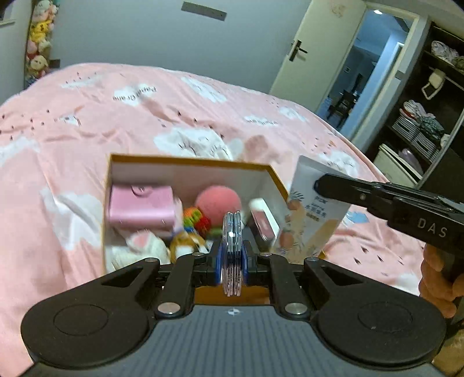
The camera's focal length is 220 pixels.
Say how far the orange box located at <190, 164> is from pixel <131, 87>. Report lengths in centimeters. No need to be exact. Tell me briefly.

Straight line: 57 centimetres.

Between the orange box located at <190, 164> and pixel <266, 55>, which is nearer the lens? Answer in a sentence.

The closer one is the orange box located at <190, 164>.

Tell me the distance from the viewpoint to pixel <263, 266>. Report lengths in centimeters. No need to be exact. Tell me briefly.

Around 10 centimetres.

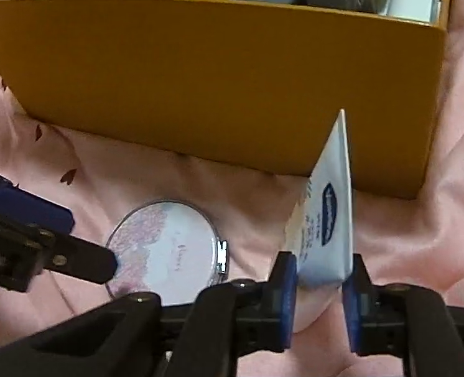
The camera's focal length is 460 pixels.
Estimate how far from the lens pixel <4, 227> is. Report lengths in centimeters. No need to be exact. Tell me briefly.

Estimated at 16 centimetres.

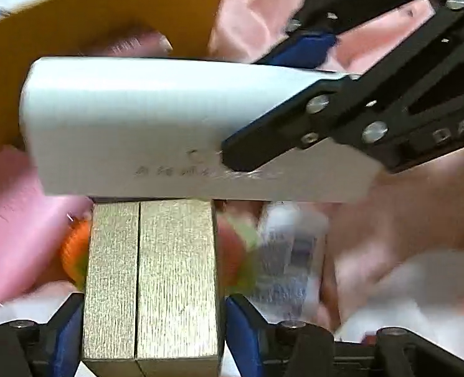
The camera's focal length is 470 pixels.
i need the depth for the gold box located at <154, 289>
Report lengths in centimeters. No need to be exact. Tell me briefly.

14 centimetres, roughly.

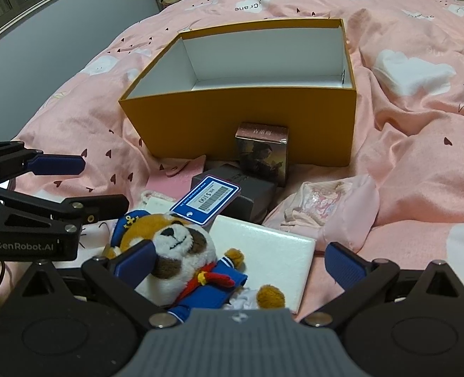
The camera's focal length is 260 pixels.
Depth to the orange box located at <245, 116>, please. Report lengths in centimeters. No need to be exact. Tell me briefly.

Looks like 29 centimetres.

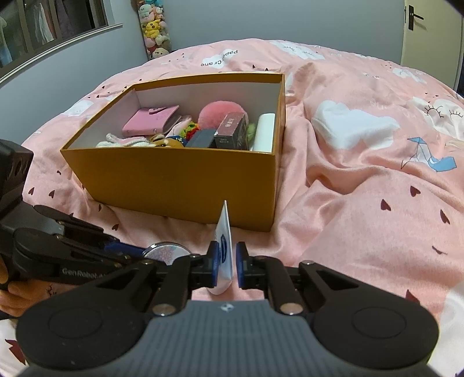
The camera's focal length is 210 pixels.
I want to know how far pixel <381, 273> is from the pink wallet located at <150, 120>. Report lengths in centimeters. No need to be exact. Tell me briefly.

Around 40 centimetres.

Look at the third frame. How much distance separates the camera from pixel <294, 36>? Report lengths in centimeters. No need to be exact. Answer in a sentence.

It's about 20 centimetres away.

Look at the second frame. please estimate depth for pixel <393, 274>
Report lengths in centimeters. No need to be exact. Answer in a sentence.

The depth is 20 centimetres.

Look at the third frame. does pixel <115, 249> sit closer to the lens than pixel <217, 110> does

yes

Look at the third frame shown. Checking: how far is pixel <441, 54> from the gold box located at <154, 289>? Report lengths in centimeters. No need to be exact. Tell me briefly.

Around 12 centimetres, point to point.

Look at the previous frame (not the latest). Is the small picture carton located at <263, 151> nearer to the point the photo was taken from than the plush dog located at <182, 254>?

no

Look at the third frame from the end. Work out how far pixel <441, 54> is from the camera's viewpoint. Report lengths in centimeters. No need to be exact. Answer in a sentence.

It's roughly 14 centimetres from the lens.

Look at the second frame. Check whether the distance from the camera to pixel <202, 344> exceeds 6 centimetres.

yes

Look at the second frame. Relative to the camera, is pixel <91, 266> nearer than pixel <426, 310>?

no

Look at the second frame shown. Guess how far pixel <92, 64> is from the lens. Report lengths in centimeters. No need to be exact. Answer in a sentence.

It's 25 centimetres away.

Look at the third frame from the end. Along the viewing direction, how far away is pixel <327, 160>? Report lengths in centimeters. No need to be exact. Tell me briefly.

Approximately 20 centimetres.

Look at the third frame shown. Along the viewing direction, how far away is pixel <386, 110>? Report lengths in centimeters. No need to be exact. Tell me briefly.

Approximately 14 centimetres.

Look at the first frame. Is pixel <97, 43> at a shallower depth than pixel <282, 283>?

no

